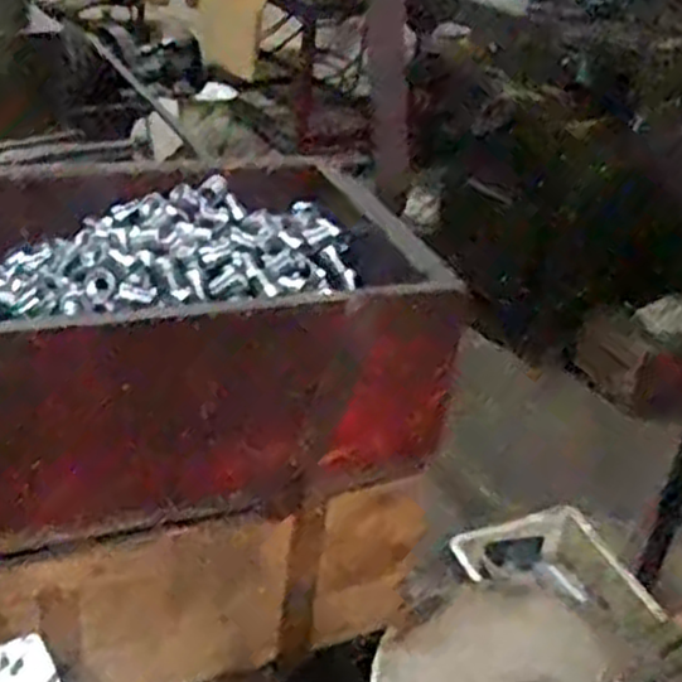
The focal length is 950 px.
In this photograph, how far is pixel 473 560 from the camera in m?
0.823

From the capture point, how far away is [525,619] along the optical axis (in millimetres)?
625

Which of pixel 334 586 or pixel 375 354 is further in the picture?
pixel 334 586

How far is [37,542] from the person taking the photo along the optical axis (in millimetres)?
600

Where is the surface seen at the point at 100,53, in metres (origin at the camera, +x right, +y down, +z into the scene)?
(-0.324, -0.386, 1.244)

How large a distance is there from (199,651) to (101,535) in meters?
0.142

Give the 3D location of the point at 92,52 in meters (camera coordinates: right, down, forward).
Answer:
(-0.333, -0.386, 1.237)

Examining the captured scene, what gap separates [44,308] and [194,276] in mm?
104

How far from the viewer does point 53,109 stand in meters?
1.233

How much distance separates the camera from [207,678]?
0.711 metres

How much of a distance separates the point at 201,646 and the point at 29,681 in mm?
239

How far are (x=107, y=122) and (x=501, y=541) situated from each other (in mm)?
755

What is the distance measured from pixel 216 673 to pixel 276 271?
0.296m

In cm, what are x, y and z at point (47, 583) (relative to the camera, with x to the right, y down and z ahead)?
(-18.5, 15.2, 60.9)

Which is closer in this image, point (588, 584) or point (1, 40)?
point (588, 584)

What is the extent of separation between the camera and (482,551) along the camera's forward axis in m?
0.829

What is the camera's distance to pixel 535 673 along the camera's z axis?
0.587 metres

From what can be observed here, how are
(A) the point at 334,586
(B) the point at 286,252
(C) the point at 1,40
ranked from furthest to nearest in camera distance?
(C) the point at 1,40 > (A) the point at 334,586 > (B) the point at 286,252

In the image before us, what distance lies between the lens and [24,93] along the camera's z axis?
1215 mm

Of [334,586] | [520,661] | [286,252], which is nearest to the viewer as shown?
[520,661]

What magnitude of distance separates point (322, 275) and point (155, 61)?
0.773 metres

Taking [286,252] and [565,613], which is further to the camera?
[286,252]

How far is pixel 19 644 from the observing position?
19.52 inches
